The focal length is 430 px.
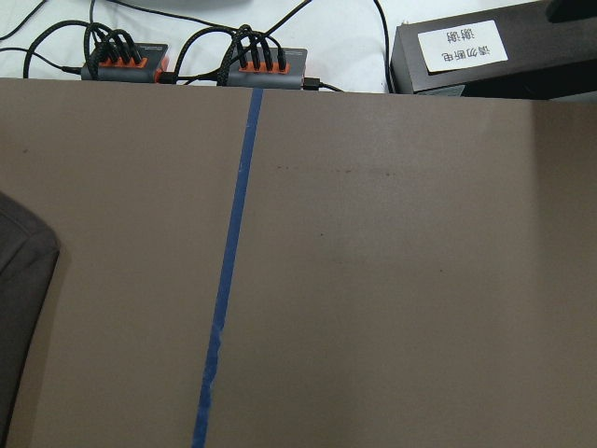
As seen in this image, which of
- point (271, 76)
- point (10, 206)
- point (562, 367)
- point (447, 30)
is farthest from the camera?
point (271, 76)

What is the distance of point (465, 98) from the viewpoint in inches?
15.31

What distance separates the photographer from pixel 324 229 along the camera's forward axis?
36.6 centimetres

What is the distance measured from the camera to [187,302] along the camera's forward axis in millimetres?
358

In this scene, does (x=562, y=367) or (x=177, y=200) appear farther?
(x=177, y=200)

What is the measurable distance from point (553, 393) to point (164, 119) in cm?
39.8

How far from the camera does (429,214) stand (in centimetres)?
36.2

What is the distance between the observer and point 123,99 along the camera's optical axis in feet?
1.376

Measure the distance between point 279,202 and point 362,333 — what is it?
0.130m

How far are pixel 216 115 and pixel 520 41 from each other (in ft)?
1.034

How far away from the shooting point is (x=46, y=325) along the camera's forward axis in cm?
36.4

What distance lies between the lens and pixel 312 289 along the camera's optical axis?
13.87 inches

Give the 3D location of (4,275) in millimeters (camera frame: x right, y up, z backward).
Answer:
(-260, -47, -378)

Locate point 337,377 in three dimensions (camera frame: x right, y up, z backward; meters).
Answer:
(0.029, -0.119, -0.332)

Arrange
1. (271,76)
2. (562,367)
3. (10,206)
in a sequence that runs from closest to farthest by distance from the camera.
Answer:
1. (562,367)
2. (10,206)
3. (271,76)

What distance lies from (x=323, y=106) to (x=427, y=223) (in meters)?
0.143

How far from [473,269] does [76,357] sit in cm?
33.1

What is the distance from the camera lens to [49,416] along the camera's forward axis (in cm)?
34.2

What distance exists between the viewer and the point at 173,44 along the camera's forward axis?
55.9cm

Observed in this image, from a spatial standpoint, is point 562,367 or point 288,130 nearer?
point 562,367

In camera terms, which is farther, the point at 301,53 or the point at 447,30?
the point at 301,53

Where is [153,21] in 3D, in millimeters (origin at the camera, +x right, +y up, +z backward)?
(-194, 268, -573)

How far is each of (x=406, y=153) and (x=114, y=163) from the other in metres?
0.267
